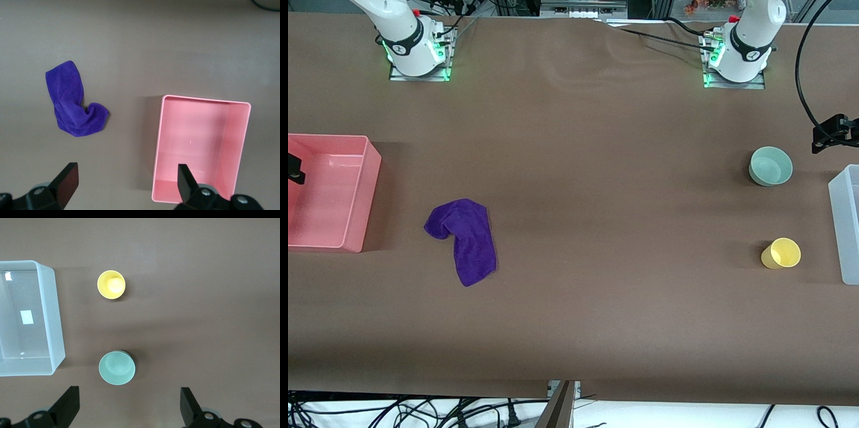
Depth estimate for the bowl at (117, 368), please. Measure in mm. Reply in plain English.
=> Roughly 613 millimetres from the viewpoint.
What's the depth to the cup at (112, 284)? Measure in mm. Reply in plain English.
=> About 550 millimetres.
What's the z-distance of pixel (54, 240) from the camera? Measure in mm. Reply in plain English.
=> The depth is 522 millimetres.
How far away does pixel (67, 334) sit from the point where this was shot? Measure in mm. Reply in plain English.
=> Its depth is about 590 millimetres.
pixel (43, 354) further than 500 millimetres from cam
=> Yep.
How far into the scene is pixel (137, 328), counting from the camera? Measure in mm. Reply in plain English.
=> About 582 millimetres.
